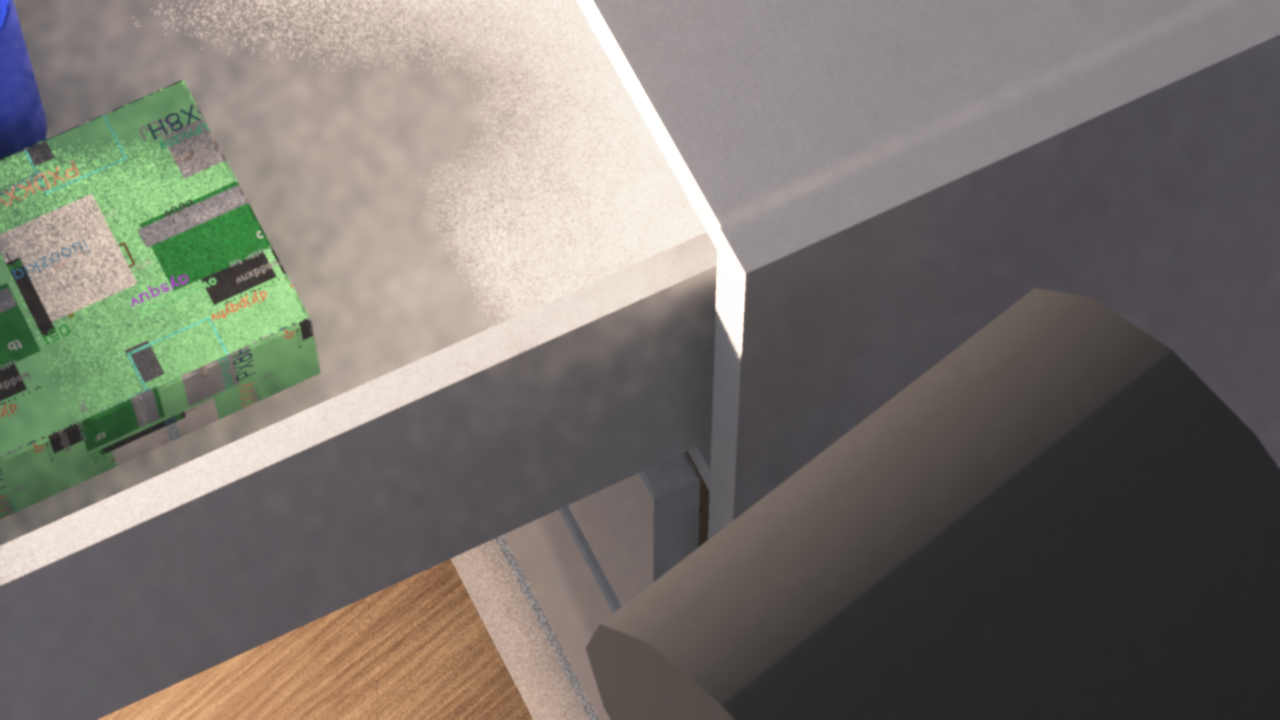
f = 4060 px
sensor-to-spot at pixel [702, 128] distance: 82.3cm
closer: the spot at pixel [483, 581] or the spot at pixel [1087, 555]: the spot at pixel [1087, 555]
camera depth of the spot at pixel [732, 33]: 83.3cm
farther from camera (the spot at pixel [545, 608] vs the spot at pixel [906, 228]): the spot at pixel [545, 608]
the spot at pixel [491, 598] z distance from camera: 126.4cm
